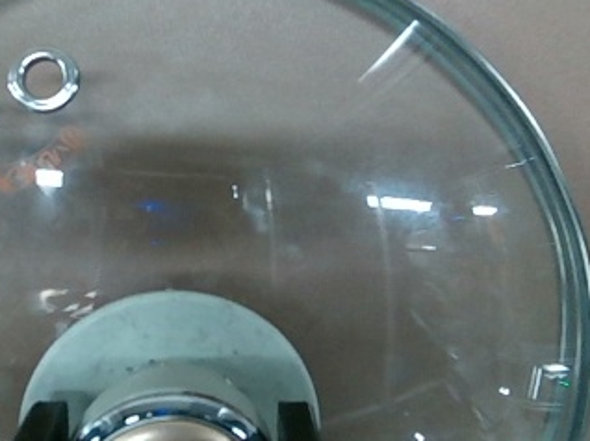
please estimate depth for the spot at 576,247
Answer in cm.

21.7cm.

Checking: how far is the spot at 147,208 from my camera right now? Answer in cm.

20.9cm.

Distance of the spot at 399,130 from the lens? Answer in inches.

8.3in.

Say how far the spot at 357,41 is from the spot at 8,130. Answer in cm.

10.2cm.

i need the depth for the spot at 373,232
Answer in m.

0.217m.

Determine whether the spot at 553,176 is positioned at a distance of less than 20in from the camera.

Yep.

